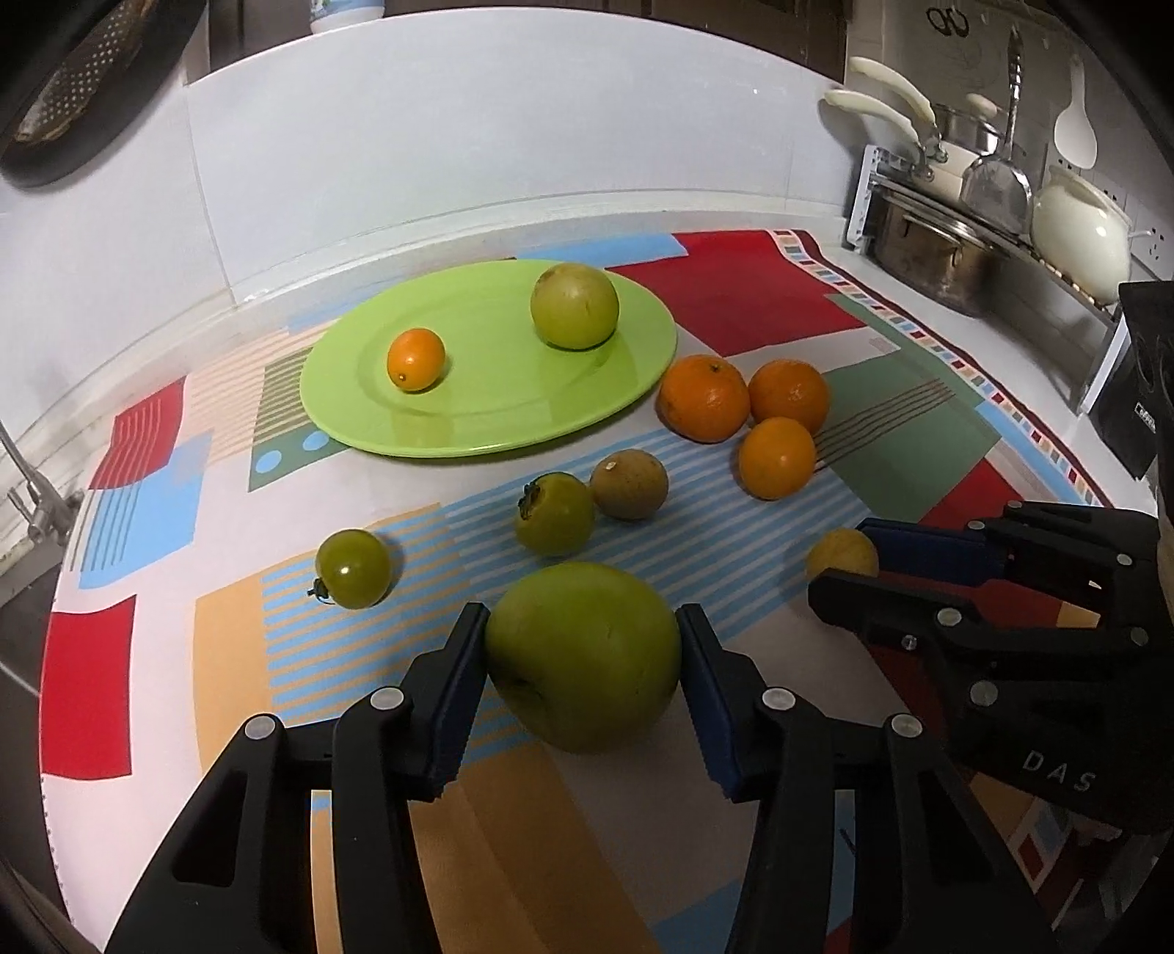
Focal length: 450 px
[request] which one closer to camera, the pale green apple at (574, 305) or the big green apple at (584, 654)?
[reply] That would be the big green apple.
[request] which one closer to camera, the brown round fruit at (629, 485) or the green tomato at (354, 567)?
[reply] That would be the green tomato.
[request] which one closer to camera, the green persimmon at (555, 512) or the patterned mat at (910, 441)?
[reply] That would be the green persimmon.
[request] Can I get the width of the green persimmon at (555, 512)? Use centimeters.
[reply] Roughly 2.7 centimeters.
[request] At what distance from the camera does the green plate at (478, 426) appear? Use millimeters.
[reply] About 189 millimeters.
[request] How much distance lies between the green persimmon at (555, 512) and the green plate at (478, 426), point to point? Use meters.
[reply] My estimate is 0.065 meters.
